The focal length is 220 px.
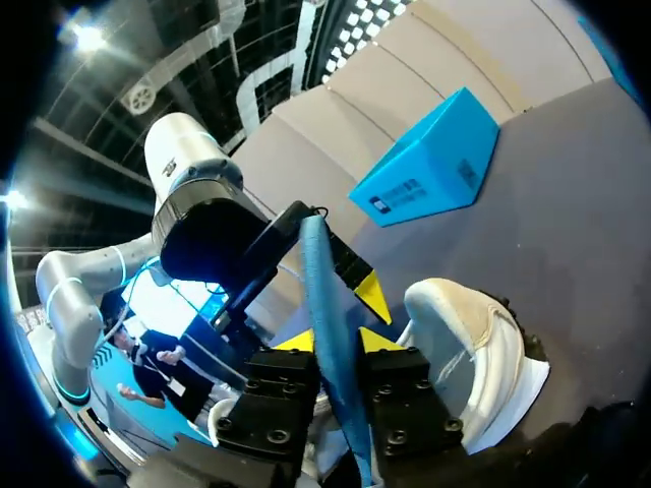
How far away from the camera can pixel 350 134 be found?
1.812 meters

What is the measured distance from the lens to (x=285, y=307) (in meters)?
1.894

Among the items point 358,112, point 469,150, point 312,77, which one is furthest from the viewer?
point 312,77

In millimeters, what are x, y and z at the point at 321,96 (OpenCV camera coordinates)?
(-187, -1576, 1777)

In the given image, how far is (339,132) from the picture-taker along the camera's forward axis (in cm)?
176.1

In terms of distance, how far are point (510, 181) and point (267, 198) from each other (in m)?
1.767

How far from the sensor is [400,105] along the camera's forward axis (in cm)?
182.2

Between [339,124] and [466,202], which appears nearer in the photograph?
[466,202]

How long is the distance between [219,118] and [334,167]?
15.635ft

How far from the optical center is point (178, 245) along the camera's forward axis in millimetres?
102

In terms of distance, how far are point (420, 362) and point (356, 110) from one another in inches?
95.06

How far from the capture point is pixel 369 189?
508mm

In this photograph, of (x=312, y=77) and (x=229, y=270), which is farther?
(x=312, y=77)

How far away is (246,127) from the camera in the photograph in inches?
198.57

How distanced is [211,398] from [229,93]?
19.237ft

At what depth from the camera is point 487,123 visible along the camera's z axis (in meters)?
0.345

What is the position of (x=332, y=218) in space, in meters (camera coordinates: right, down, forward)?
(-0.069, -0.270, 1.800)

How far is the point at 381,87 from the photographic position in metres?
1.757

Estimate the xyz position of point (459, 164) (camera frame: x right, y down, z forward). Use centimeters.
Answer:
(20.1, -14.5, 30.0)

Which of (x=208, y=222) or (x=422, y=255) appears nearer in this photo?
(x=208, y=222)

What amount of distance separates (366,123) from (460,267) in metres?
2.161

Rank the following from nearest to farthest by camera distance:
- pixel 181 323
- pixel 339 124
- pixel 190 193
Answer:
1. pixel 190 193
2. pixel 181 323
3. pixel 339 124

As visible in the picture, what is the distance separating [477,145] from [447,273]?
0.274m
